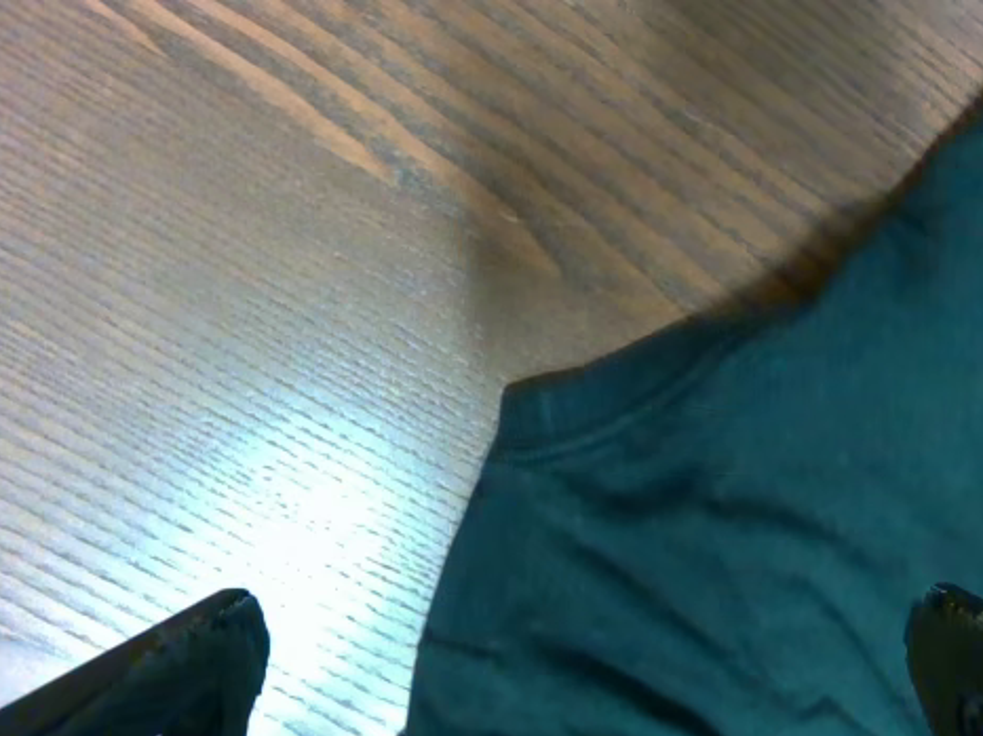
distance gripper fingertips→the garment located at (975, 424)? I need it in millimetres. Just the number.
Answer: 216
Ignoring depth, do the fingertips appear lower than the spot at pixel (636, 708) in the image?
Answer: no
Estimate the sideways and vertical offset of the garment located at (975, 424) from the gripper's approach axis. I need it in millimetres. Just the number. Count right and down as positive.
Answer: (145, 55)
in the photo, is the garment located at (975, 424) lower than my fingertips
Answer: no
